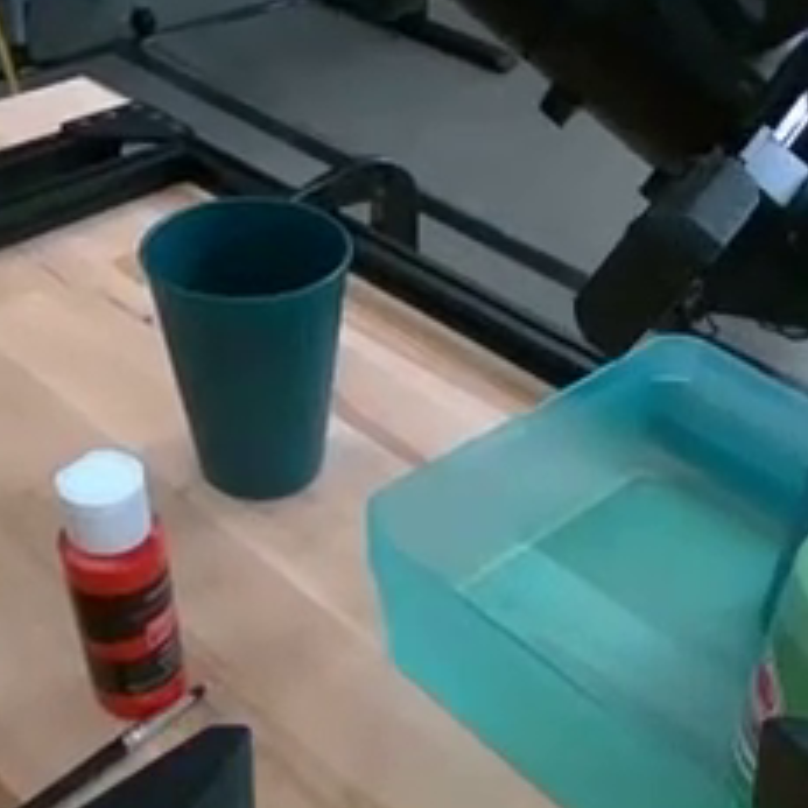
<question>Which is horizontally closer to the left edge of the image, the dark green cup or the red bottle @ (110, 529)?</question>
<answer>the red bottle</answer>
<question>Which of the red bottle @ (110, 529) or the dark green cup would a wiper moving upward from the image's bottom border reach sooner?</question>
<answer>the red bottle</answer>
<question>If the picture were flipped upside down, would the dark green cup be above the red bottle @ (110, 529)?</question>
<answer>no</answer>
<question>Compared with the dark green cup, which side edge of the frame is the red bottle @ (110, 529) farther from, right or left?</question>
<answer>right</answer>
